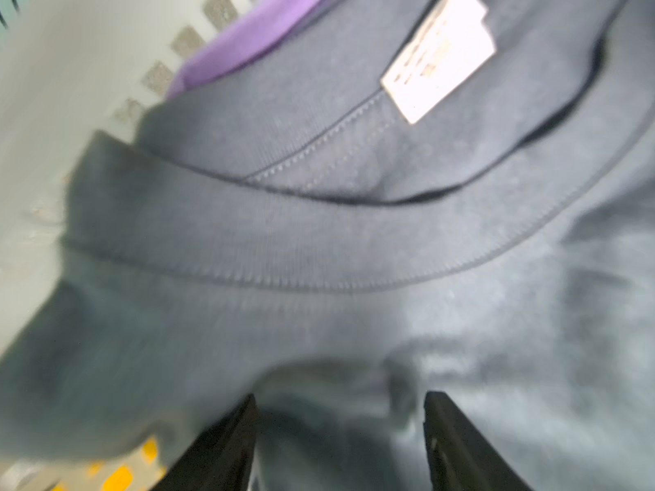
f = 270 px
Question: Looking at this photo, what's the depth of pixel (599, 211) (millimeters)? Number only.
Answer: 84

Question: How much distance separates the camera from pixel (268, 277) (millimeters)? Number only.
Answer: 98

Question: Estimate the distance that separates pixel (268, 277) and pixel (605, 342). (Unit: millimeters) Number only.
Answer: 116

